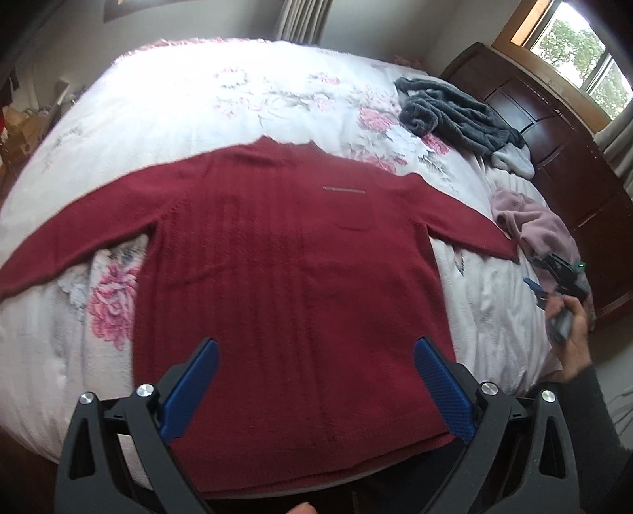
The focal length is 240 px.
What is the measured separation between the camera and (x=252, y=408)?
9.44 inches

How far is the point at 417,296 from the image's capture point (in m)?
0.37

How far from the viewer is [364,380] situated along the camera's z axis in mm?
291

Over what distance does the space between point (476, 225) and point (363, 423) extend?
525 millimetres

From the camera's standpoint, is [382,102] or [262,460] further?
[382,102]

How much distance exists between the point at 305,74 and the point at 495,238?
0.86 metres

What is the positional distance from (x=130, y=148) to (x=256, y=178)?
0.32 metres

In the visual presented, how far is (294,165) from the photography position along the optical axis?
44.3cm

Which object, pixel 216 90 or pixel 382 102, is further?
pixel 382 102

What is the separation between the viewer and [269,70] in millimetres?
668

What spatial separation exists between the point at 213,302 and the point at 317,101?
667 mm

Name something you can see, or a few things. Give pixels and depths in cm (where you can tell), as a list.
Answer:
- window (586, 51)
- bed (237, 99): 55.0 cm
- person (594, 415)
- grey fleece garment (455, 115): 65.9 cm
- pink garment (530, 225)
- dark wooden headboard (562, 150)

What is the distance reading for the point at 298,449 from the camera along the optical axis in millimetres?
230

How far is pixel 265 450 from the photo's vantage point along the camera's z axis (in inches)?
8.65

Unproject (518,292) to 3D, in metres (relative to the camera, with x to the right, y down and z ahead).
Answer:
(0.522, 0.060, 0.466)

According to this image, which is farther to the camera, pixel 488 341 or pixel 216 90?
pixel 216 90

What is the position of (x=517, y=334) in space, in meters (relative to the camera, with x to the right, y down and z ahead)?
(0.473, 0.153, 0.410)

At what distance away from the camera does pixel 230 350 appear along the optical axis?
0.866 ft
